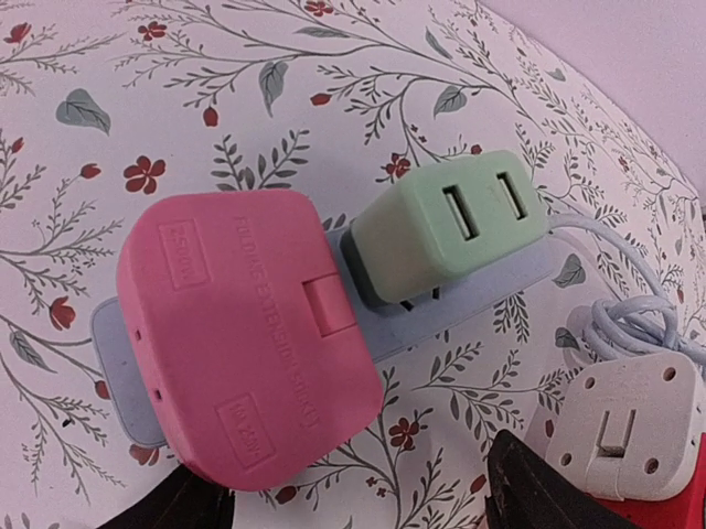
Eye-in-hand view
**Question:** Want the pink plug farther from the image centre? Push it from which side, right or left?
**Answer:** right

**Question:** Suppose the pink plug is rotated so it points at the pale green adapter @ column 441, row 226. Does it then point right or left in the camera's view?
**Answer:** right

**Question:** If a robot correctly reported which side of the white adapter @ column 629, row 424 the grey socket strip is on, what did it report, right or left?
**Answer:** left

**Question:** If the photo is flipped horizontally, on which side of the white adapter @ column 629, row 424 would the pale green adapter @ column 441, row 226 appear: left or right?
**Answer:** right

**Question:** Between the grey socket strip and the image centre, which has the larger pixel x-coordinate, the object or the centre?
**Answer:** the object

